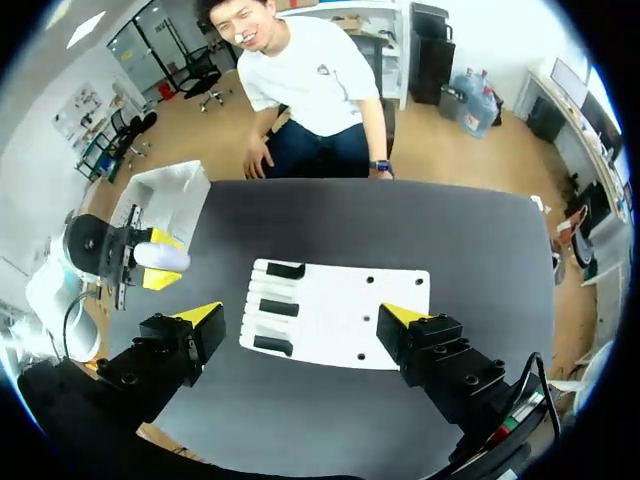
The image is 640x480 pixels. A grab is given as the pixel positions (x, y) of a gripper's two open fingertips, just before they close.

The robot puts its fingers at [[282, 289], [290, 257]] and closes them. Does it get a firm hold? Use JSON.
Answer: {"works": true}

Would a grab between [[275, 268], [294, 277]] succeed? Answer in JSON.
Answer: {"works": false, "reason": "too_narrow"}

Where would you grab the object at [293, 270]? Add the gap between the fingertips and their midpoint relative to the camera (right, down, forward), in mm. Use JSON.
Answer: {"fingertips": [[286, 285], [290, 261]], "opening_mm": 41, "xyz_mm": [-32, 65, 340]}

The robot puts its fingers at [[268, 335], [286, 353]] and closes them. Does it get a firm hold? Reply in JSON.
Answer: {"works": false, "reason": "too_narrow"}

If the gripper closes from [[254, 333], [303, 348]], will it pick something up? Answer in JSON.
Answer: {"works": true}

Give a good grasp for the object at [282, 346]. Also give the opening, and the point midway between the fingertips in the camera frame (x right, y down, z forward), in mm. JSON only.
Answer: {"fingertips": [[275, 356], [279, 331]], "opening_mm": 42, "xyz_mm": [-48, 173, 296]}

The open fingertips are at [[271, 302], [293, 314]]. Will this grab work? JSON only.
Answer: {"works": false, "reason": "too_narrow"}

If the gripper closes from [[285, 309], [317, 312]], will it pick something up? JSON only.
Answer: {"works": false, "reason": "finger_hits_object"}

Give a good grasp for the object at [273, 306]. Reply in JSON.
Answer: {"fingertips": [[280, 321], [284, 296]]}

